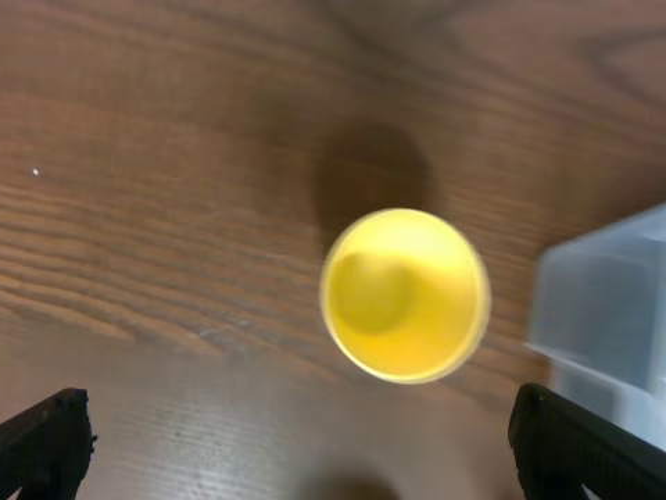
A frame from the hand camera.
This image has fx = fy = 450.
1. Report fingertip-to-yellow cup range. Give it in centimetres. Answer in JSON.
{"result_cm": 20.4}
